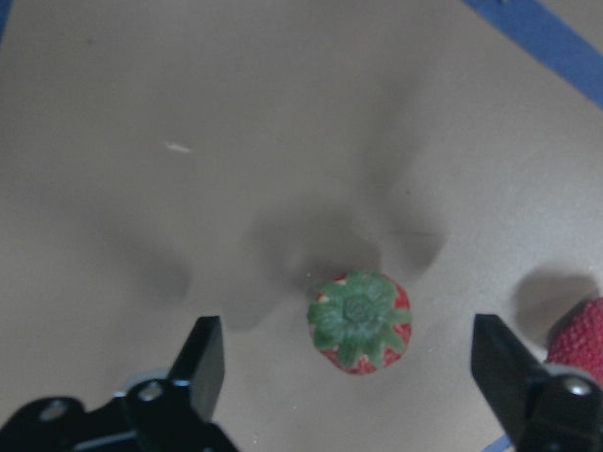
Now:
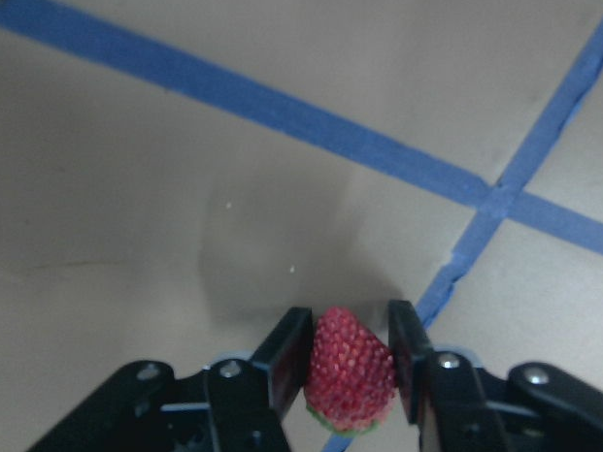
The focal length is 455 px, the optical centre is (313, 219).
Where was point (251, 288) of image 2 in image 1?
[551, 279]
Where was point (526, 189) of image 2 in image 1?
out of view
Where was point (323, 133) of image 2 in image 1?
out of view
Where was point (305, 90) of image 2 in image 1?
out of view
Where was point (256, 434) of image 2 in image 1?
on the gripper
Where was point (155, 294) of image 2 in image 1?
[476, 273]
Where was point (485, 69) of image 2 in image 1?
out of view
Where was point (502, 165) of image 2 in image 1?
out of view
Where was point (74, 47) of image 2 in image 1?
[539, 56]
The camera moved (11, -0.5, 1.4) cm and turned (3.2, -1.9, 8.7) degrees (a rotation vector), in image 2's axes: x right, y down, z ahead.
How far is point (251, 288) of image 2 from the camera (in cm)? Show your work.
Match in image 1: (551, 279)
Lens distortion: small
Corrected for the turn = (551, 279) rotated by (-3.2, 1.9, -8.7) degrees = (581, 267)
Shift in x = 581 - 251 = 330 px
Pixels from centre = 581 - 313 = 268 px
Depth = (focal length * move right - pixels from centre * move ahead) / shift = (455 * 11 - 268 * 1.4) / 330 = (5005 - 375.2) / 330 = 4629.8 / 330 = 14.0 cm
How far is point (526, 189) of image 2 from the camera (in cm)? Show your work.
Match in image 1: out of view, so can't triangulate
Depth by eye ~ 13.6 cm
